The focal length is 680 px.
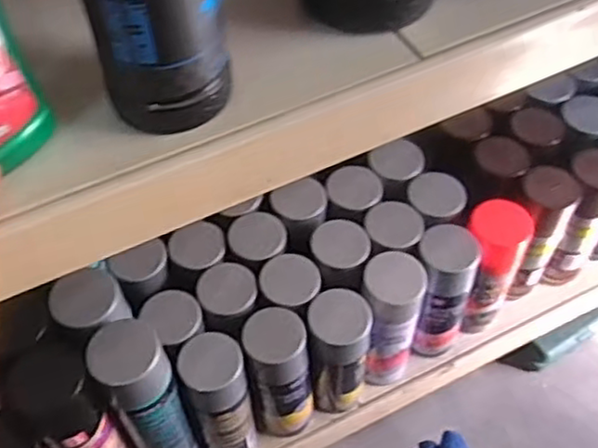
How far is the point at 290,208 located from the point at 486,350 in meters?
0.336

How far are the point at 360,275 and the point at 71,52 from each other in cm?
40.2

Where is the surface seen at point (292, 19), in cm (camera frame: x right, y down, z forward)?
(-0.4, -12.9, 42.8)

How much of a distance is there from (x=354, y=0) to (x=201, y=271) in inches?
14.74

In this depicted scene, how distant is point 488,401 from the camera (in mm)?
995

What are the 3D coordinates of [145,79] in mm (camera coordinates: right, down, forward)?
(-76, -72, 335)

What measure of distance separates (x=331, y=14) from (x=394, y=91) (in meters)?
0.065

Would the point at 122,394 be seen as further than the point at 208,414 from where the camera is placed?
No

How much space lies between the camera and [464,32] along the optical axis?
399mm

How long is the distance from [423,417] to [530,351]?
0.180 metres

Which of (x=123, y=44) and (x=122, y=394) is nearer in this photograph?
(x=123, y=44)

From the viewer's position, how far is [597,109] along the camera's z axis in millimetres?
835

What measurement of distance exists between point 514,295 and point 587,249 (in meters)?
0.105

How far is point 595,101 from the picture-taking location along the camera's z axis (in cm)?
83.5

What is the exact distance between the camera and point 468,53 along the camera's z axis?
393 mm

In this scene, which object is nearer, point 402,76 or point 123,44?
point 123,44

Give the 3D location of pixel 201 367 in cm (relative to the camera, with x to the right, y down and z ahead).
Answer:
(-9.3, 13.8, 65.1)

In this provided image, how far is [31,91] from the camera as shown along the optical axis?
1.096ft

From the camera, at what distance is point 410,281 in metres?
0.694

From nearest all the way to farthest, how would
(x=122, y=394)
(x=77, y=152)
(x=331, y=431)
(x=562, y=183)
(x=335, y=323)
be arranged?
(x=77, y=152)
(x=122, y=394)
(x=335, y=323)
(x=562, y=183)
(x=331, y=431)

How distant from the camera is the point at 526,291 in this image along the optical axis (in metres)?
0.891

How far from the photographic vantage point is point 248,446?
0.783 meters

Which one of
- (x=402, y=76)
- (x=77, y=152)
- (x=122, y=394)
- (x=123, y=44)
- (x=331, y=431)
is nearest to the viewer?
(x=123, y=44)
